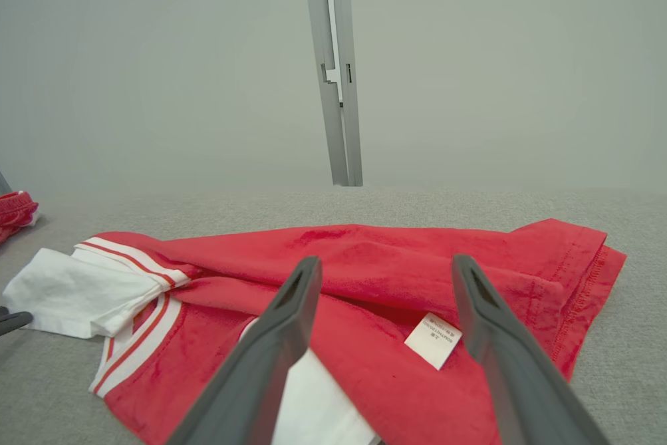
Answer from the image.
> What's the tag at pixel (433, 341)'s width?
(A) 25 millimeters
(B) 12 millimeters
A
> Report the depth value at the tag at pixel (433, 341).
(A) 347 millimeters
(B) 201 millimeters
B
